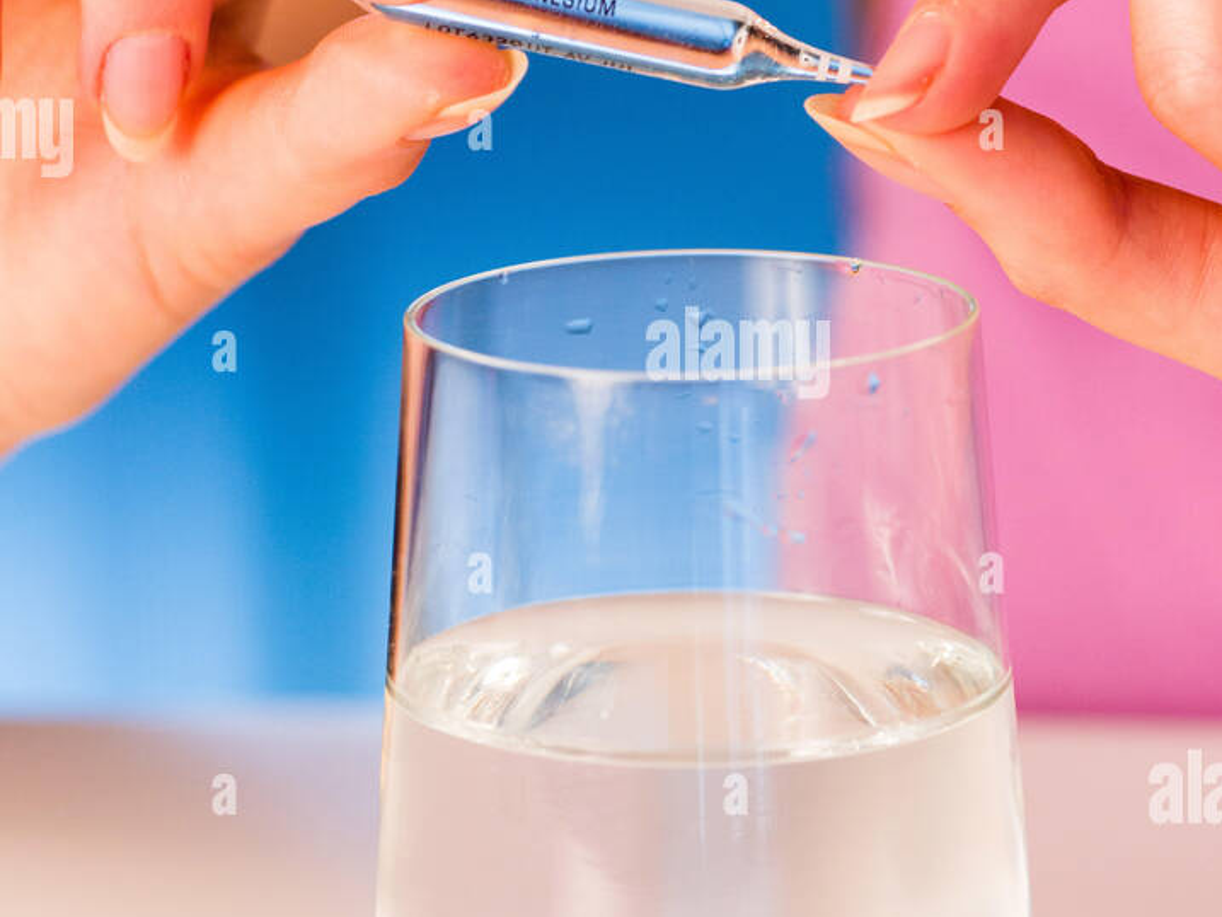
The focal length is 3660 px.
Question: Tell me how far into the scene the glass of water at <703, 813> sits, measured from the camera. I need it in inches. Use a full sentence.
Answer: The distance from the camera to the glass of water at <703, 813> is 14.8 in.

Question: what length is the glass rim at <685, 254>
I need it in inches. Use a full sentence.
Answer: Along its longest axis, the glass rim at <685, 254> measures 2.5 in.

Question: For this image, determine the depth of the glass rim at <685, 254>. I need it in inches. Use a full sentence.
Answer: The glass rim at <685, 254> appears at a camera distance of 16.6 in.

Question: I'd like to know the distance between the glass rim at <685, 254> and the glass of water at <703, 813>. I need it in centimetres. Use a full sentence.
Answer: The estimated distance from the glass of water at <703, 813> to the glass rim at <685, 254> is 7.5 cm.

